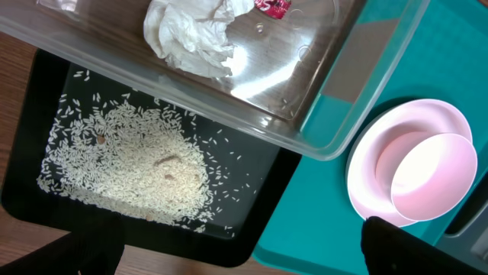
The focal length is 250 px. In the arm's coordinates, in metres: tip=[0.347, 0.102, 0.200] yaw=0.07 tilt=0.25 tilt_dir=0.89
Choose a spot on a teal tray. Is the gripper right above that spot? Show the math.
Teal tray: at (310, 237)
Where the gripper would land: (214, 120)
Gap right in the picture: about 0.138 m
Gap up in the picture: about -0.181 m
Picture right, in the arm's axes = (cos(yaw), sin(yaw)) = (cos(0.07), sin(0.07)) = (0.998, 0.070)
Picture up, in the arm's axes = (-sin(yaw), cos(yaw)) = (-0.070, 0.998)
Move = gap right * picture right + gap up * picture up = 0.138 * (0.998, 0.070) + (-0.181) * (-0.070, 0.998) = (0.150, -0.171) m
New position = tip + move = (0.347, 0.102) + (0.150, -0.171) = (0.497, -0.069) m
Length of the move = sqrt(0.150^2 + (-0.171)^2) = 0.227 m
Lined up (within 0.02 m)? 0.227 >= 0.02, so no
